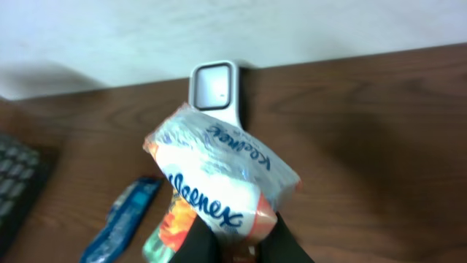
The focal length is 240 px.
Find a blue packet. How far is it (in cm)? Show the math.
Pixel: (106, 248)
Edges: (108, 214), (135, 230)
Apparent span = √((135 − 108)² + (230 − 214)²) = 31 px
Physical span ≈ 5.1 cm
Depth = focal length × physical span / apparent span = 240 × 5.1 / 31 = 39.5 cm
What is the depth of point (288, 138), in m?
0.40
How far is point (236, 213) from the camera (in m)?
0.07
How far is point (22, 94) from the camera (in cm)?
72.6
